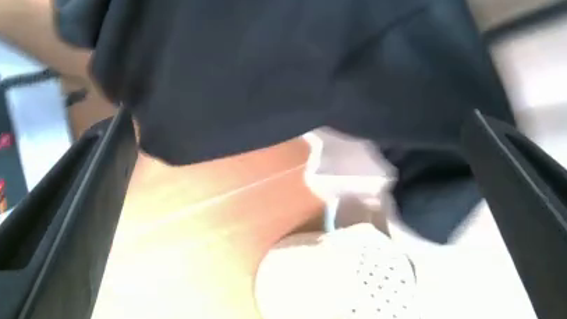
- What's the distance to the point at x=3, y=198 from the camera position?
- From the lens, the point at x=3, y=198 is about 0.88 m away.
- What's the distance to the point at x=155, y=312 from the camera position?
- From the lens, the point at x=155, y=312 is about 1.24 m away.
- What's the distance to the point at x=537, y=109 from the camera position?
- From the lens, the point at x=537, y=109 is about 0.74 m away.
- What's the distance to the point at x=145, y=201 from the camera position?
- From the lens, the point at x=145, y=201 is about 1.22 m away.
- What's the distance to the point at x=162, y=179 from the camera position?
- From the lens, the point at x=162, y=179 is about 1.24 m away.
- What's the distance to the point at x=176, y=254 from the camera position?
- From the lens, the point at x=176, y=254 is about 1.26 m away.
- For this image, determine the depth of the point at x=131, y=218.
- The distance between the lens and the point at x=131, y=218 is 1.21 m.
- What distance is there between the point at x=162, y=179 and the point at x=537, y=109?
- The distance of the point at x=162, y=179 from the point at x=537, y=109 is about 0.91 m.
